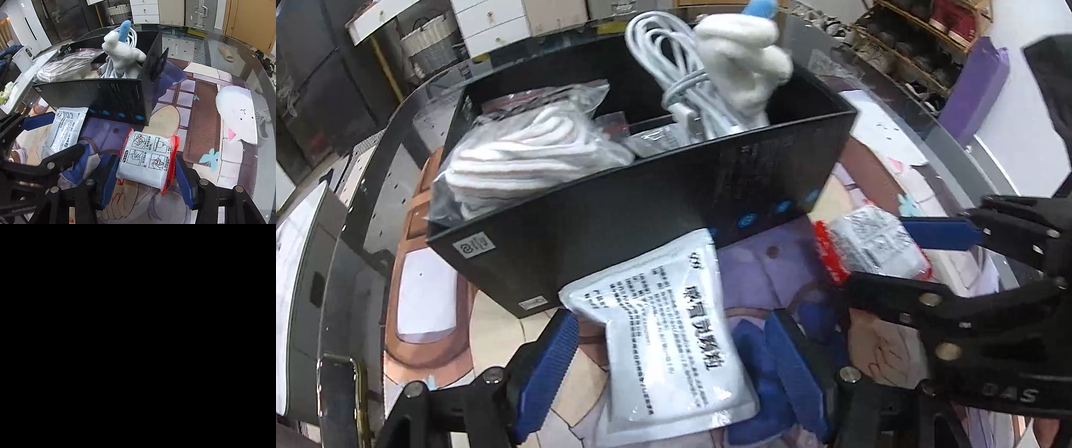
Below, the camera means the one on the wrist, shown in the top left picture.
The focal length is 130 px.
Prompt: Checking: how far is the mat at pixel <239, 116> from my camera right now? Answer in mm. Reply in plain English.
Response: Looking through the camera, the mat at pixel <239, 116> is about 137 millimetres away.

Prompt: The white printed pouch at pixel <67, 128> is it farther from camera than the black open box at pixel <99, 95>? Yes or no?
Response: yes

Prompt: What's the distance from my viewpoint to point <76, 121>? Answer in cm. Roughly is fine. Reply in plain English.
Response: Point <76, 121> lies at roughly 14 centimetres from the camera.

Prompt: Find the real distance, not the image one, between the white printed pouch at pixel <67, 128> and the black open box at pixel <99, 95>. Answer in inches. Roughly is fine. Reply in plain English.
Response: Between the white printed pouch at pixel <67, 128> and the black open box at pixel <99, 95>, the distance is 3 inches.

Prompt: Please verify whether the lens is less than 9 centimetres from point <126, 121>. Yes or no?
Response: no

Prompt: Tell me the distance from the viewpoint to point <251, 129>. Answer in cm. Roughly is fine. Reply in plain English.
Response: From where the picture was taken, point <251, 129> is about 12 centimetres away.

